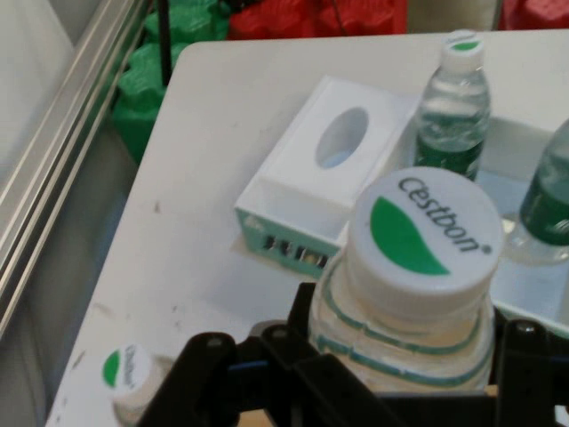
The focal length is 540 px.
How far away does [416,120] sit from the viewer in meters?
0.481

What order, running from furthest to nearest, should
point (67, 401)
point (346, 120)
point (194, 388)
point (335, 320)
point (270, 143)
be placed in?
point (270, 143), point (346, 120), point (67, 401), point (335, 320), point (194, 388)

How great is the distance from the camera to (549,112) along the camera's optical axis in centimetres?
61.0

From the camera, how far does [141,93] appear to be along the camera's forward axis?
0.832 meters

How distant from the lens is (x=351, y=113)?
55.4 cm

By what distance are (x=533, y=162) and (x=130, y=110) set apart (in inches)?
23.50

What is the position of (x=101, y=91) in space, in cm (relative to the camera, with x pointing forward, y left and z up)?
(82.5, 27.8, 18.6)

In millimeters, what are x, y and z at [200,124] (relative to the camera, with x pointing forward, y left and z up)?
(681, 107, 112)

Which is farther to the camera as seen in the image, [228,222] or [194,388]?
[228,222]

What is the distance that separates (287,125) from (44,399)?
562 mm

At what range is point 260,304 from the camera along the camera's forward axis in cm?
51.9

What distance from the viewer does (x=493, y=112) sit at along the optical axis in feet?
2.041

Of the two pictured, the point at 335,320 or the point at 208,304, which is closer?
the point at 335,320

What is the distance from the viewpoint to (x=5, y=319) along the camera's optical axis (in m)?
0.611

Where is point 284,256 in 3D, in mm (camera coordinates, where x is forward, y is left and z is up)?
(522, 0, -42)

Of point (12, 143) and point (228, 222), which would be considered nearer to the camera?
point (228, 222)

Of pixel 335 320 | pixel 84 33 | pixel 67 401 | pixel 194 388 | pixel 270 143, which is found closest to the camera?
pixel 194 388

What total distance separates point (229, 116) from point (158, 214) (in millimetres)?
163

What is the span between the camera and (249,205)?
0.497 m

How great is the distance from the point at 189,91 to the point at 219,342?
633mm

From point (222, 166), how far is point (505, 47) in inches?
15.25

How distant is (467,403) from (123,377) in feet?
0.738

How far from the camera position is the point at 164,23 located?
76.4 cm
